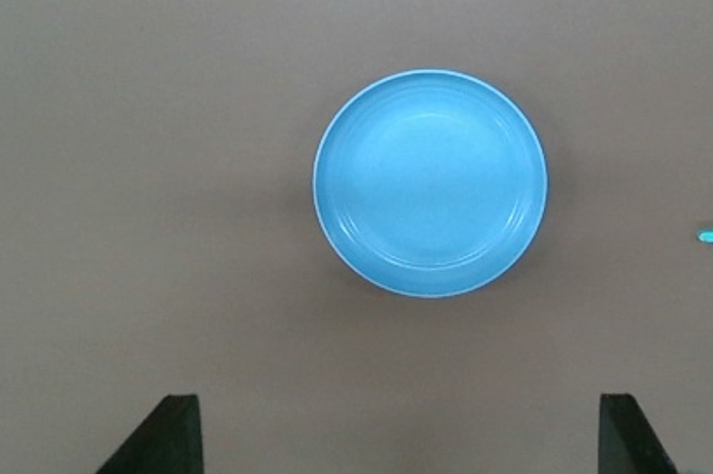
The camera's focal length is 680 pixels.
Report the distance the blue plate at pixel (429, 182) lies ahead of the fingertips along the gripper's heading. I need it in inches.
Answer: 16.8 inches
